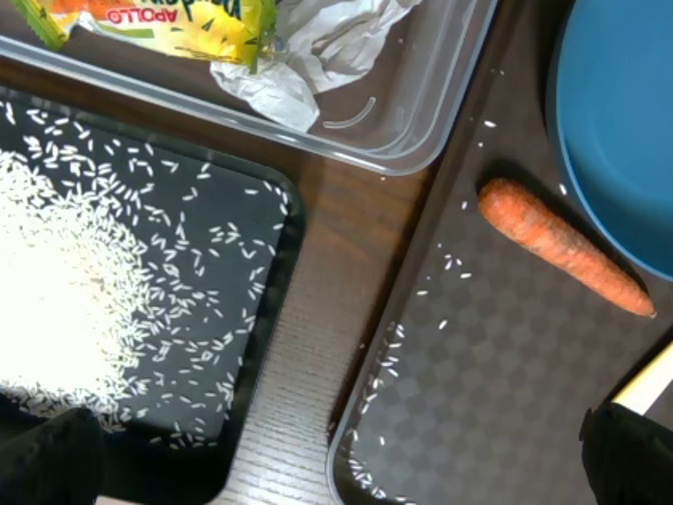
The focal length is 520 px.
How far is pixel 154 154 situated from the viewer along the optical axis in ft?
0.899

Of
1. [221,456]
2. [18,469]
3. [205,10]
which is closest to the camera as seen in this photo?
[18,469]

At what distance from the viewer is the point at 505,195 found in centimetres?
27.1

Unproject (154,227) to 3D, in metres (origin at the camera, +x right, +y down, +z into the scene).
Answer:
(-0.098, -0.013, 0.281)

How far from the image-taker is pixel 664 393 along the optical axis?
12.89 inches

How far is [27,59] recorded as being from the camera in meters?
0.261

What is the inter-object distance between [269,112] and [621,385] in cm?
26.9

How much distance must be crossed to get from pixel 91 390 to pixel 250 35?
0.697ft

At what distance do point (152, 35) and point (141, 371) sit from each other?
0.179 m

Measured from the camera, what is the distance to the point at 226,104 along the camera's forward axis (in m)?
0.273

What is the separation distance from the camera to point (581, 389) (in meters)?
0.321

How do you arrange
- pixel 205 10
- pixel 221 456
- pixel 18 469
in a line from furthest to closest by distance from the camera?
1. pixel 221 456
2. pixel 205 10
3. pixel 18 469

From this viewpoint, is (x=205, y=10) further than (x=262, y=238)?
No

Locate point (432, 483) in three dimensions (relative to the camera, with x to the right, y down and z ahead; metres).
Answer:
(0.060, 0.145, 0.325)

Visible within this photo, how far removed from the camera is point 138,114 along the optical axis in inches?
10.72

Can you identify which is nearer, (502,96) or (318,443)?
(502,96)

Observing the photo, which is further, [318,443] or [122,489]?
[318,443]

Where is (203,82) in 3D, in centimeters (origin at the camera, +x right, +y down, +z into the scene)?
(-6.9, -8.9, 27.0)

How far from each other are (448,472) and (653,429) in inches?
10.60

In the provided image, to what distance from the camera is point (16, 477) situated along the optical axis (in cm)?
7.4

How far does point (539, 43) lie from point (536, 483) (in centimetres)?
26.7

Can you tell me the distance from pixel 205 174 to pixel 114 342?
0.353ft

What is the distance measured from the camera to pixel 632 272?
0.308 m
